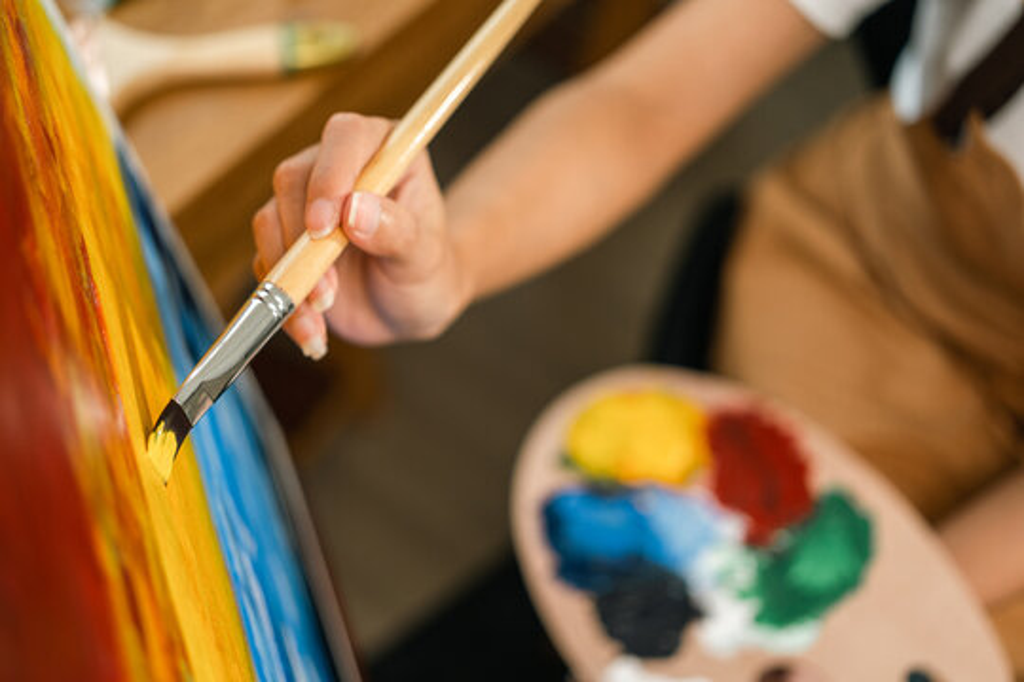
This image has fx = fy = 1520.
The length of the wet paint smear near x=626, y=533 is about 8.2 centimeters.
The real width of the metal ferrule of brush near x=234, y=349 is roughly 1.1 centimeters.
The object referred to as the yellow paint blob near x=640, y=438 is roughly 6.7 centimeters long.
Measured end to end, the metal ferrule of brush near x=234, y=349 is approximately 4.5 centimeters.
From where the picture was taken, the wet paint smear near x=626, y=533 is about 69.9 centimeters away.
